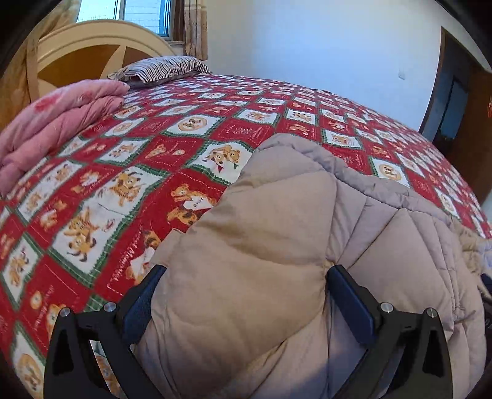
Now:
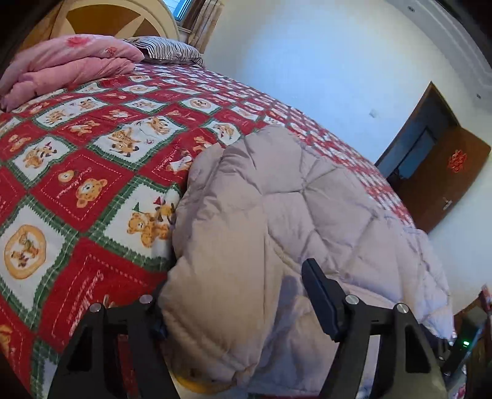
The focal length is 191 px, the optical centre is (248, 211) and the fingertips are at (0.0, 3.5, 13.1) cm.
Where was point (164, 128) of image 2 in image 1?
[134, 188]
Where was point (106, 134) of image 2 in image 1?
[65, 226]
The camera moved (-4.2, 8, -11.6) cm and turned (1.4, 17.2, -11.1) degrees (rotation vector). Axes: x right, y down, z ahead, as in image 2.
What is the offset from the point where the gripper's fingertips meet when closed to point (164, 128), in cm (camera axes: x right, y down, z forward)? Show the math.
In image 1: (134, 188)
Lens distortion: large, but it has little effect on this depth
Corrected for the turn = (134, 188) rotated by (-1.4, -17.2, 11.1) degrees = (46, 153)
Parallax in x = 46 − 164 = -118 px
Pixels from centre = 46 − 248 = -202 px
Depth = (focal length × move right − pixels from centre × move ahead) ÷ parallax = (191 × (-4.2) − (-202) × (-11.6)) ÷ (-118) = (-802.2 − 2343.2) ÷ (-118) = -3145.4 ÷ (-118) = 26.7 cm
Right of the camera ≈ -13.7 cm
Down from the camera ≈ -13.6 cm
From the fingertips = (right, down, depth) − fingertips = (-13.7, -13.6, 26.7) − (0.0, 3.5, 13.1) = (-13.7, -17.1, 13.6) cm
Between the fingers? no
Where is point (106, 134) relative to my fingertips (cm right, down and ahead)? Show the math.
In image 1: (65, 226)
Lens distortion: too large to triangulate
Depth ≈ 19.1 cm
Right of the camera ≈ -19.4 cm
Down from the camera ≈ -10.6 cm
From the fingertips = (right, down, depth) − fingertips = (-19.4, -10.6, 19.1) − (0.0, 3.5, 13.1) = (-19.4, -14.1, 6.0) cm
Between the fingers? no
